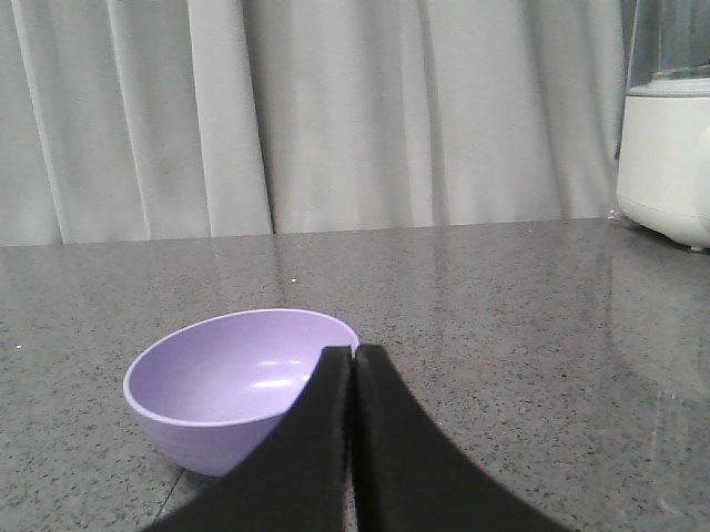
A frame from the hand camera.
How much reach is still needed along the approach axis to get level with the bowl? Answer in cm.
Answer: About 20.1cm.
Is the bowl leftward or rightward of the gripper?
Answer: left
